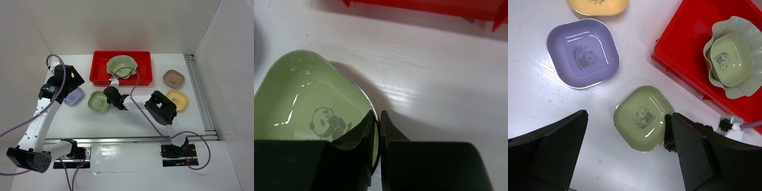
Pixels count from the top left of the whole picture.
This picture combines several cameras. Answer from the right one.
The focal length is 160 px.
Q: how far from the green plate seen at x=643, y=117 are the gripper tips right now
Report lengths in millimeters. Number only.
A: 267
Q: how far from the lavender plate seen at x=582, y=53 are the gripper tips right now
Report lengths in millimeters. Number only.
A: 279
